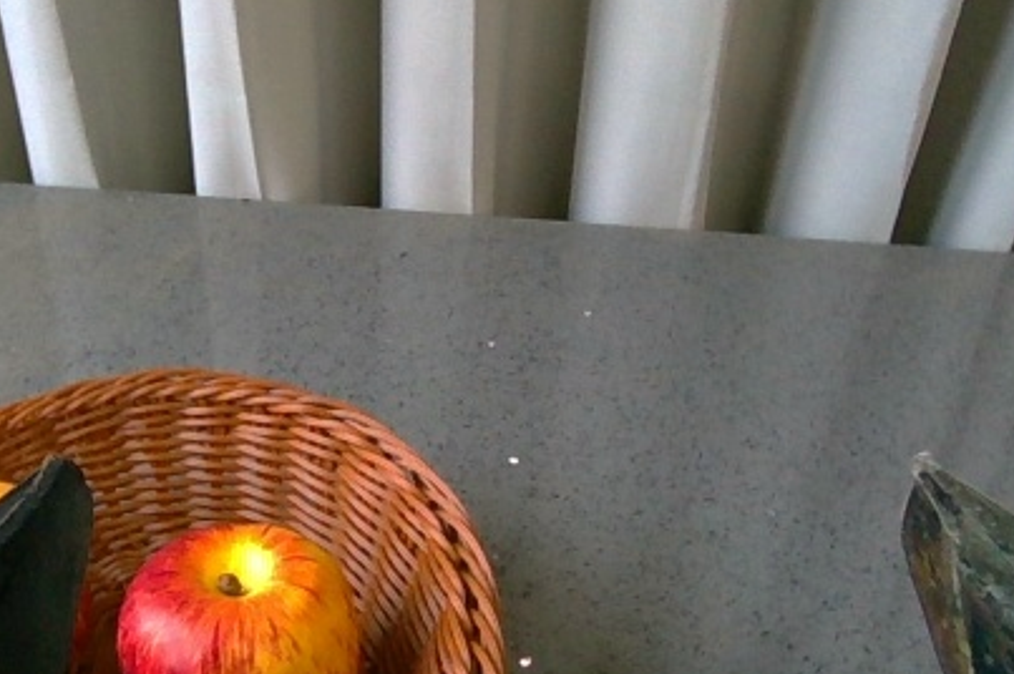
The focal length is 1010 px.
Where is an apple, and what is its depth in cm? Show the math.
Pixel: (240, 650)
Opposite edges: (117, 651), (363, 651)
Apparent span = 363 - 117 = 246 px
Real span ≈ 7.4 cm
Distance from the camera = focal length · real span / apparent span = 1010 · 7.4 / 246 = 30.4 cm
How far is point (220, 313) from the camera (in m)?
0.588
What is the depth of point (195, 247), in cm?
65.9
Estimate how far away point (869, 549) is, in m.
0.429
